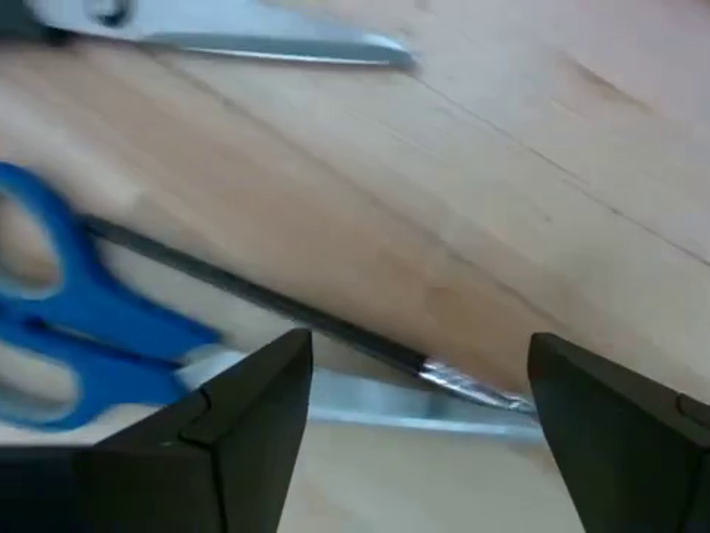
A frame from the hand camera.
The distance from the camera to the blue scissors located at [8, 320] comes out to 14.7 cm.
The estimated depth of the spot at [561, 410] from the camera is 8.7 cm.
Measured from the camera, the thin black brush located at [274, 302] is 13.2 cm away.
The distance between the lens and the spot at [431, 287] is 12.5 cm.
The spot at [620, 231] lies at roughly 11.2 cm from the camera.
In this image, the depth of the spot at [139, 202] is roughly 14.2 cm.
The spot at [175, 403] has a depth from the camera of 7.2 cm.
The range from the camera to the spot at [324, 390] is 13.2 cm.
